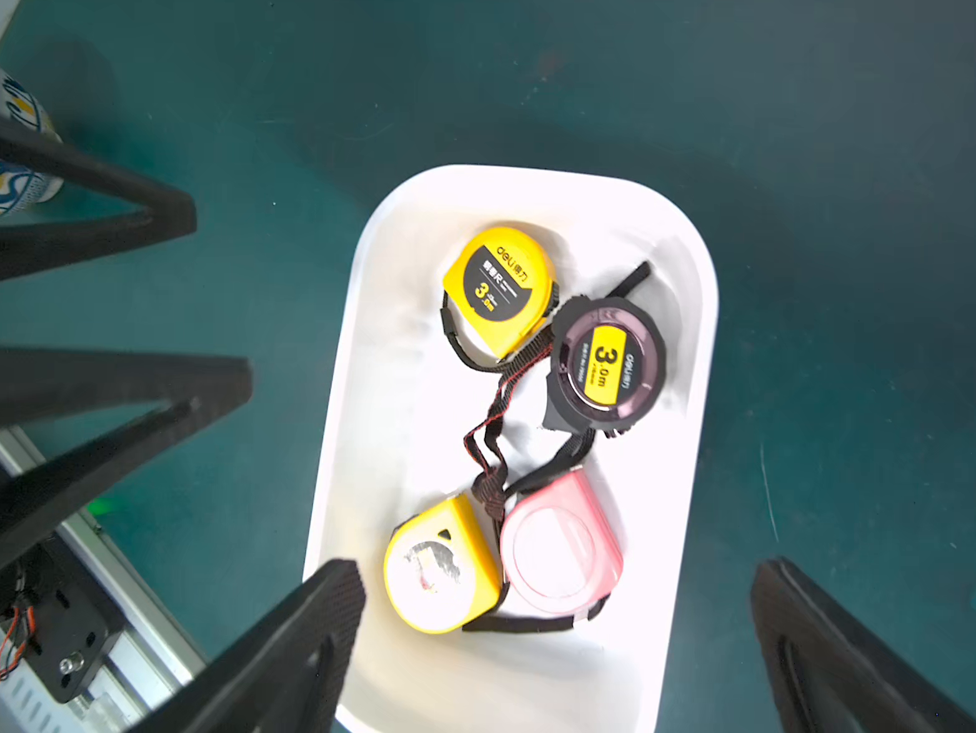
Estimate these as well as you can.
Which way, and how far, should the hand shift sideways to be centered on the black round label at (498, 288)?
=> Probably 2.5 cm to the left.
Tell me whether the yellow label at (610, 366) sits left of the fingers. Return a boolean.
=> false
Work out how far left or right the pink case at (561, 553) is from the claw.
=> From here, 0.8 cm to the right.
Up or down, and how much, to bring the fingers in line with the black round label at (498, 288) in the wrist camera picture?
=> Target offset 1.5 cm up.
Which side of the fingers is the shallow white plastic storage box at (389, 384) on, and how far over?
=> That's 8.6 cm to the left.
